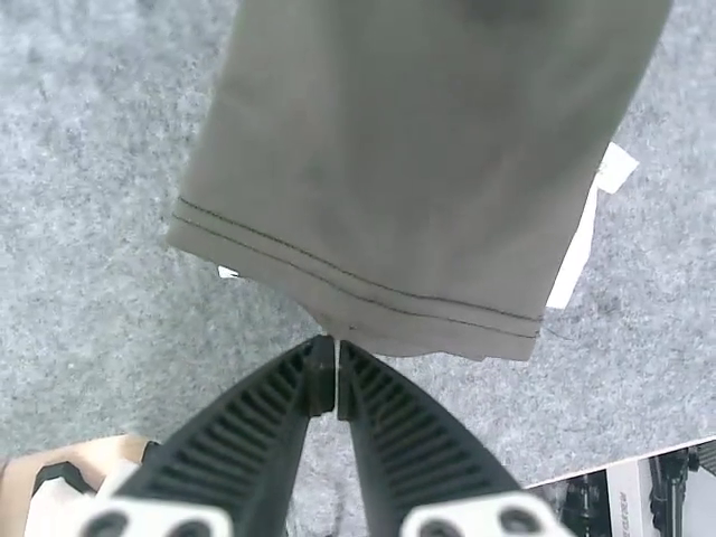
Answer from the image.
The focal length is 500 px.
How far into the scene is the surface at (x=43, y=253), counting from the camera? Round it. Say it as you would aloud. twenty-four centimetres
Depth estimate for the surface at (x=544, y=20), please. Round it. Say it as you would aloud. twenty-one centimetres
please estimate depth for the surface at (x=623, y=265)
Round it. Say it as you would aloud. twenty-eight centimetres
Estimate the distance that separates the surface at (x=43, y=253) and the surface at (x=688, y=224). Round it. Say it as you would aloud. thirty-three centimetres
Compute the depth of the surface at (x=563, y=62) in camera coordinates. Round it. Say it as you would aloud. twenty-one centimetres
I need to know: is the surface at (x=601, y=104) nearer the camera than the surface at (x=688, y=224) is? yes
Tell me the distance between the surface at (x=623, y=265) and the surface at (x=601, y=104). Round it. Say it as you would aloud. ten centimetres
